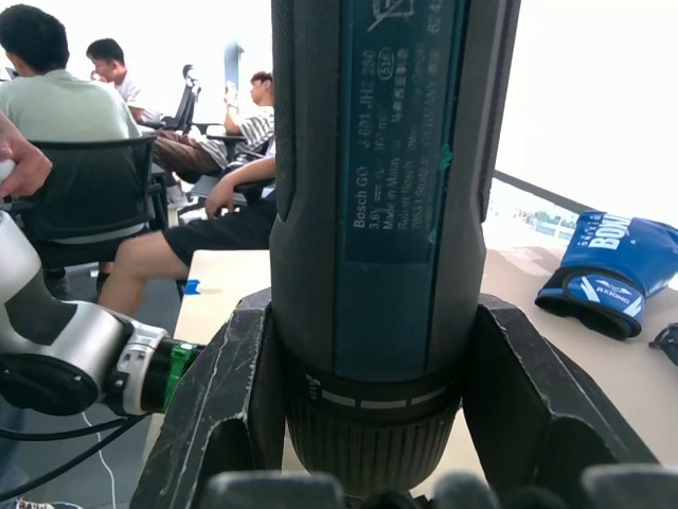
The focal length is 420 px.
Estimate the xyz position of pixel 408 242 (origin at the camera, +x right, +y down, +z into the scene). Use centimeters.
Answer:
(1.0, -0.1, 6.2)

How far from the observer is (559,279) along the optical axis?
1.963 feet

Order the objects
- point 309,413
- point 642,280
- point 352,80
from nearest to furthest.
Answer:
point 352,80 → point 309,413 → point 642,280

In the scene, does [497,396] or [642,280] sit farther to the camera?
[642,280]

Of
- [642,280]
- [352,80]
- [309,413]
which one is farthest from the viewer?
[642,280]

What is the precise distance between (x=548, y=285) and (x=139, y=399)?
0.538m

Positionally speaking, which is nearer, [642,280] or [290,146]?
[290,146]

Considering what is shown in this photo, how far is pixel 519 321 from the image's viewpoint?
0.071 metres

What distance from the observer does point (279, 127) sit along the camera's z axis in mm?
64

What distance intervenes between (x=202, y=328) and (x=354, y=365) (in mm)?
447

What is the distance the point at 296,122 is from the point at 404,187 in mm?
18

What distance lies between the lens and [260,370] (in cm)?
6.3

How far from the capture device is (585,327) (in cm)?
55.4

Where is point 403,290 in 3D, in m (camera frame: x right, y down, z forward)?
(0.009, 0.006, 0.064)

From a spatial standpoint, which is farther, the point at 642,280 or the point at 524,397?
the point at 642,280

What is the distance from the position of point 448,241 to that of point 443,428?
0.041 metres

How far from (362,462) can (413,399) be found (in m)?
0.018

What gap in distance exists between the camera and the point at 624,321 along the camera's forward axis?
0.524m

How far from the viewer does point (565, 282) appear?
1.914 feet

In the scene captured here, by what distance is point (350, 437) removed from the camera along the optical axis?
0.250 feet

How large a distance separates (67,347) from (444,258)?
296 millimetres

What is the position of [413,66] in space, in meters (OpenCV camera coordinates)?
(0.009, -0.024, 0.056)

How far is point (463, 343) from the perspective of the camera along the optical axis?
0.074m
